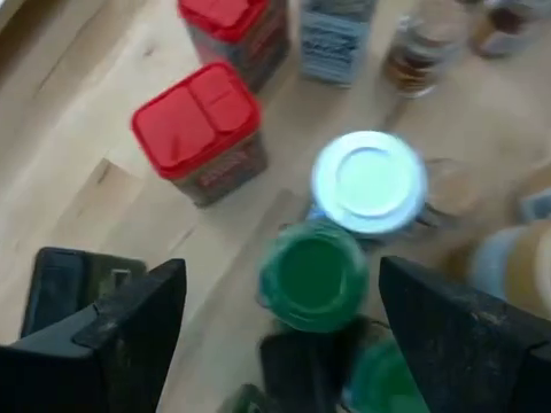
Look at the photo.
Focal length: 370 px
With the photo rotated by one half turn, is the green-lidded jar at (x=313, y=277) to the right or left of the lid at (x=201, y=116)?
left
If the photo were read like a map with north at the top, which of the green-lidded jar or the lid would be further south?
the green-lidded jar
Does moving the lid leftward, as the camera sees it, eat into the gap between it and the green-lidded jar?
no
